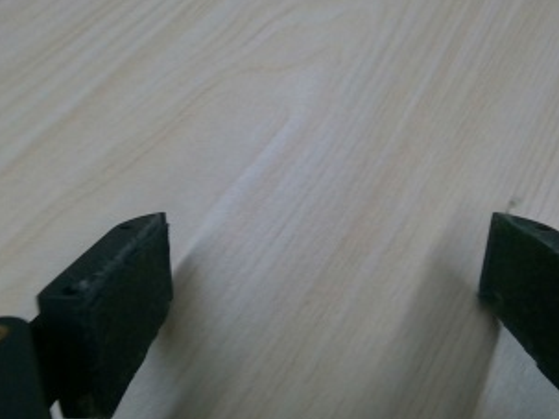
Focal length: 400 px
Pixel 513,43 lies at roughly 0.138 meters from the camera.
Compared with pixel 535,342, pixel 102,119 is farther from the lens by 0.055 meters.
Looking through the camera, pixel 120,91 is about 0.133 meters away.
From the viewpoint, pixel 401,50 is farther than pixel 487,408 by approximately 0.047 meters.
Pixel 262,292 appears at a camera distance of 0.103 meters.
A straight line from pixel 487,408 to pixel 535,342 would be 0.026 meters long.
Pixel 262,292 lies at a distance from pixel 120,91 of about 0.083 meters.
